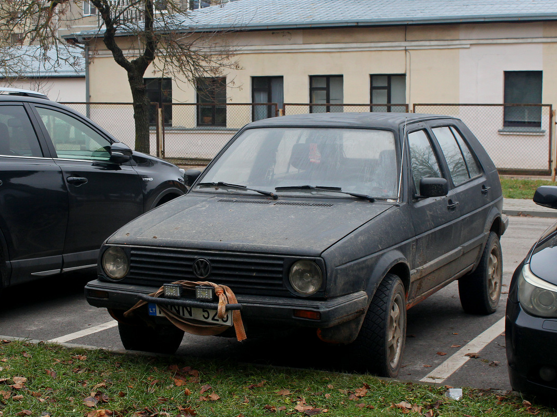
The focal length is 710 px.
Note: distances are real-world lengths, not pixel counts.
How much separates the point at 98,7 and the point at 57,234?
13.3 metres

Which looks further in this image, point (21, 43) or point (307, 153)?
point (21, 43)

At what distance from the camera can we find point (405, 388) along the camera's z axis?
414cm

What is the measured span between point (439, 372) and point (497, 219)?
240 centimetres

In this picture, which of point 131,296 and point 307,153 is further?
point 307,153

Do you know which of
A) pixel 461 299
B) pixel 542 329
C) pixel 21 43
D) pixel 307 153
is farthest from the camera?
pixel 21 43

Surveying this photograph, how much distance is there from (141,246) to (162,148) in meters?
17.8

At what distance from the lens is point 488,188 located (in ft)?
21.5

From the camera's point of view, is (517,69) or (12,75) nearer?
(517,69)

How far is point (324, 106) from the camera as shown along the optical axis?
918 inches

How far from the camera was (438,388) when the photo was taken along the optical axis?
413 cm

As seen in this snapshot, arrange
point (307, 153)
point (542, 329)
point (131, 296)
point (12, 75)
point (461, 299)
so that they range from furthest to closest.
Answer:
point (12, 75)
point (461, 299)
point (307, 153)
point (131, 296)
point (542, 329)

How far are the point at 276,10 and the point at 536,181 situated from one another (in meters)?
12.5

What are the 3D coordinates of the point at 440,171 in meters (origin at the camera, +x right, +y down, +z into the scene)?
(1.31, -0.30, 5.77)

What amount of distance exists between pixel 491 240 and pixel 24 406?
4.28 metres

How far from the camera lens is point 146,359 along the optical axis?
472 cm

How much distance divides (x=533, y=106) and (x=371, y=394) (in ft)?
57.2

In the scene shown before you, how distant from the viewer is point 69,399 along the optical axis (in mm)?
4030

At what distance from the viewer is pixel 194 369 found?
14.9ft

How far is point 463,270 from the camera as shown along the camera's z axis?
5968 millimetres

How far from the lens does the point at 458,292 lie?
7533mm

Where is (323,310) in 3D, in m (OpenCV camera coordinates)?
(0.25, 0.57, 3.96)

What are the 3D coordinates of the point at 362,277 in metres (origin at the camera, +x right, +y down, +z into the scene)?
(0.51, 0.42, 4.29)
